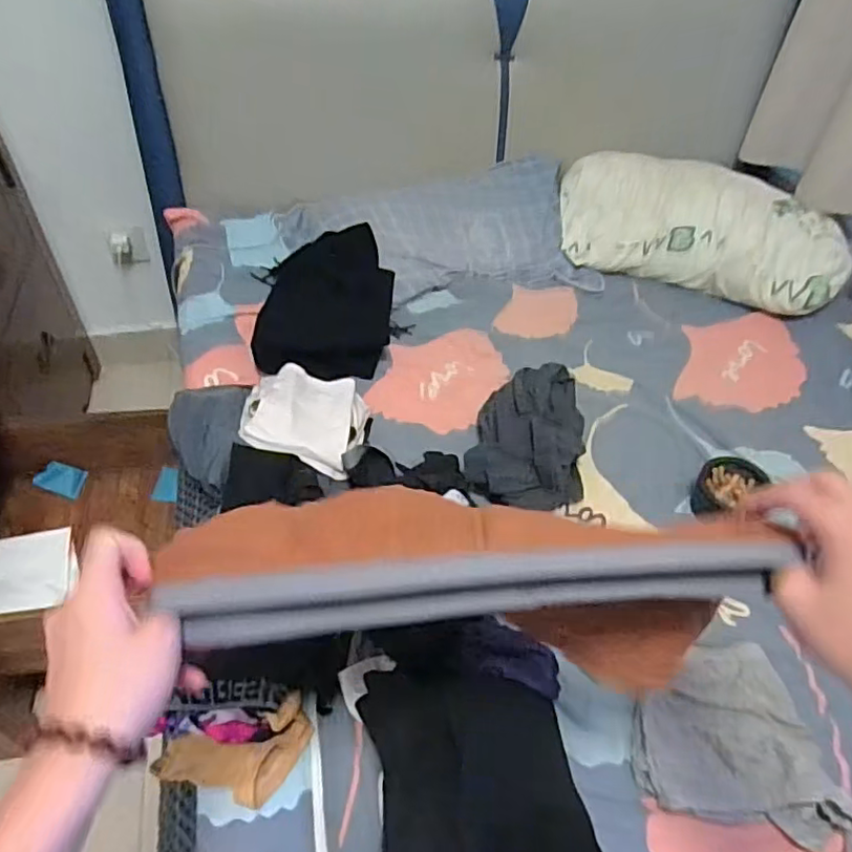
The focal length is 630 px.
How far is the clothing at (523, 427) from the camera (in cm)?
95.7
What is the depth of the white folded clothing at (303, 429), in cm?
92.4
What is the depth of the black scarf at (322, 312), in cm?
108.5
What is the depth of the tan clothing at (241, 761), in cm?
66.1
